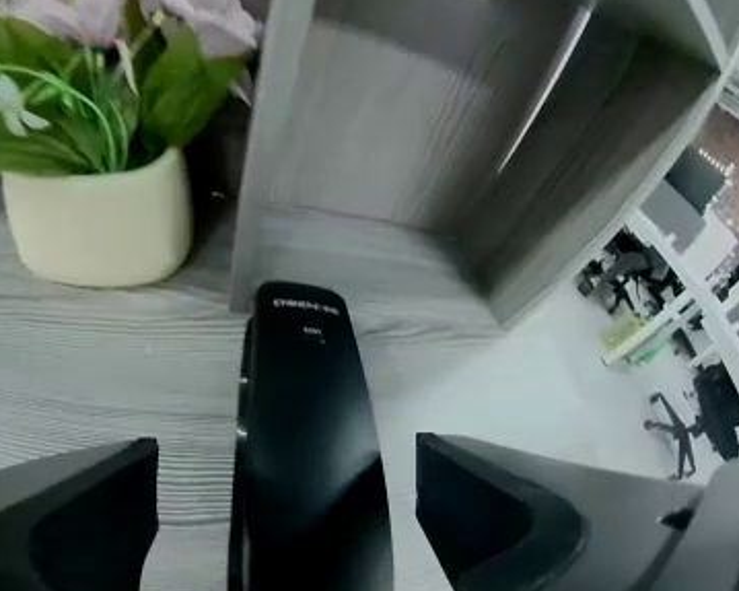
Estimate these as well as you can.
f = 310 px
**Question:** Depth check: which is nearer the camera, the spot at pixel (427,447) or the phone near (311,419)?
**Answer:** the spot at pixel (427,447)

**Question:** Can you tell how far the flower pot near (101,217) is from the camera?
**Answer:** 4.9 inches

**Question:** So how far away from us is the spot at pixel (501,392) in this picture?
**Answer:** 10.1 inches

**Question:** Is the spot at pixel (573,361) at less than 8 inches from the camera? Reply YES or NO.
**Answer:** NO

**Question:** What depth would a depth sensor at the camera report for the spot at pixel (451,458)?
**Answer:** 3.1 inches

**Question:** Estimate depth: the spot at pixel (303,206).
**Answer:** 11.5 inches

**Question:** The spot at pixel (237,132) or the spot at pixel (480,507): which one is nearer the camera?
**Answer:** the spot at pixel (480,507)

